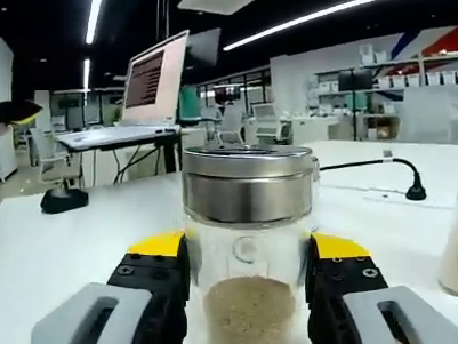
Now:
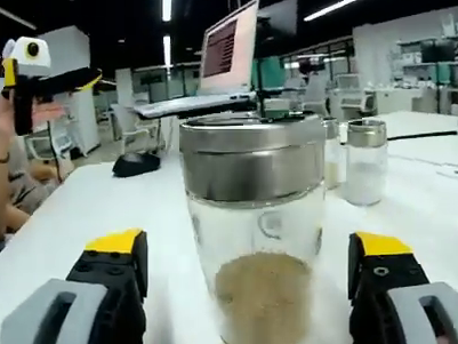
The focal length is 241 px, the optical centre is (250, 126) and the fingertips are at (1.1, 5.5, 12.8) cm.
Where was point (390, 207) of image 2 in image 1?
[325, 230]
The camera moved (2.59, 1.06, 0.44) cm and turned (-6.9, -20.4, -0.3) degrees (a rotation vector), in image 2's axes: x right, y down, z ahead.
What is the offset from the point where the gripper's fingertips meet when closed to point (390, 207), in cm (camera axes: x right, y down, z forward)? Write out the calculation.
In image 1: (325, 230)
Lens distortion: too large to triangulate
Estimated depth: about 22.0 cm
Right of the camera: about 15.3 cm
Down from the camera: about 8.9 cm
Offset = (right, down, depth) - fingertips = (15.3, 8.9, 22.0) - (1.1, 5.5, 12.8) = (14.2, 3.4, 9.2) cm
Between the fingers? no
